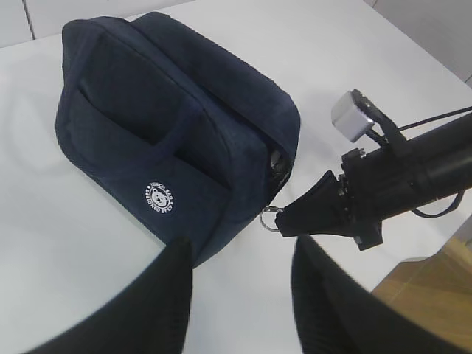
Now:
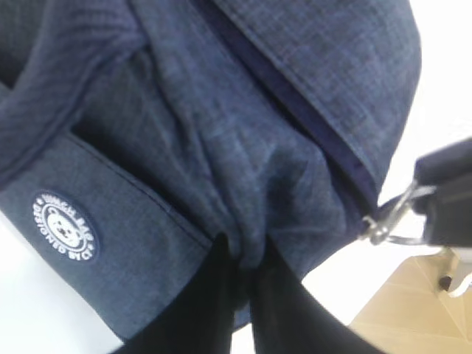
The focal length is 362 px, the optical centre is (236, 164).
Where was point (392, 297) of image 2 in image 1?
out of view
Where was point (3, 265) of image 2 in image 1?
[137, 260]
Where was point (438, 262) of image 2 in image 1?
out of view
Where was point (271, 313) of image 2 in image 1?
on the gripper
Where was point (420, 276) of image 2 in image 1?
out of view
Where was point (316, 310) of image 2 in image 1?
on the gripper
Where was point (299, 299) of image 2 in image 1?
on the gripper
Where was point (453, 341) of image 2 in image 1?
out of view
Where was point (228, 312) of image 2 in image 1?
on the gripper
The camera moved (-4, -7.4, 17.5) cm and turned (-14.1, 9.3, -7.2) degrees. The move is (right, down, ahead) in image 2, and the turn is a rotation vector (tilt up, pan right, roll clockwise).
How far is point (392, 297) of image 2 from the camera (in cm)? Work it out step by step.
Match in image 1: out of view, so can't triangulate
Estimated depth: about 124.0 cm
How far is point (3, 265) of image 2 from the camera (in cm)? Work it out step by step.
Match in image 1: (137, 260)
Lens distortion: small
Corrected for the turn = (137, 260) rotated by (14.1, -9.3, 7.2) degrees = (68, 155)
Shift in y = 155 - 265 = -110 px
Pixels from centre = 155 - 164 = -9 px
Depth = (focal length * move down - pixels from centre * move ahead) / shift = (362 * (-7.4) - (-9) * 17.5) / (-110) = (-2678.8 - (-157.5)) / (-110) = -2521.3 / (-110) = 22.9 cm
